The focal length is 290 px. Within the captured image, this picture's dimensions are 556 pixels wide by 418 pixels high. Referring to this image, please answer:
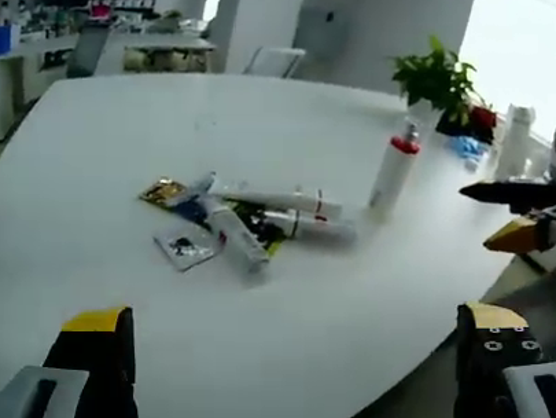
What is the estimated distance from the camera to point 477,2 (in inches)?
61.27

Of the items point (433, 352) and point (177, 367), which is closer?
point (177, 367)

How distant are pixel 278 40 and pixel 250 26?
36.2 centimetres

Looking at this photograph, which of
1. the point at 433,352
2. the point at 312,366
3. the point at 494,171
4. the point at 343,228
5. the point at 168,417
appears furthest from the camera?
the point at 494,171

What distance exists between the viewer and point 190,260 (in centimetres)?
30.3

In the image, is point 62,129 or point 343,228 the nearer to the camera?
point 343,228

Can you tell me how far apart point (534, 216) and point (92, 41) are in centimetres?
225.7

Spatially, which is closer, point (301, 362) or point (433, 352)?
point (301, 362)

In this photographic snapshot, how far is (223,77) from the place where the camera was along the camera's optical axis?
107.6cm

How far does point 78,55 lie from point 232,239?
6.748ft

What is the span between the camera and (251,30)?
243.6 cm

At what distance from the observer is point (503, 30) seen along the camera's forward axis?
4.863ft

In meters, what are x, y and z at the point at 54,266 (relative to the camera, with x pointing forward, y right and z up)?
(0.242, -0.242, -0.067)

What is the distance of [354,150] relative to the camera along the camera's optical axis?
668 mm

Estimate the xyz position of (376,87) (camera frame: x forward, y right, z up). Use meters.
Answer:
(2.672, 1.014, 1.231)

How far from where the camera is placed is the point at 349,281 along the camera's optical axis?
0.32 m

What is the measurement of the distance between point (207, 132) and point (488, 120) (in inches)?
57.16

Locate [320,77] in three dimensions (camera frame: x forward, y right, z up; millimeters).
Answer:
(3220, 510, 1568)

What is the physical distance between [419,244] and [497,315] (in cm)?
34.9

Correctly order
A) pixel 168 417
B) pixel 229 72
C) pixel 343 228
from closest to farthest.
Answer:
pixel 168 417 → pixel 343 228 → pixel 229 72

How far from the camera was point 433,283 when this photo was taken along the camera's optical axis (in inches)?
13.31

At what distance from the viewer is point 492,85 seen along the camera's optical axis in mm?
1738

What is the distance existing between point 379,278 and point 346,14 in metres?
3.30
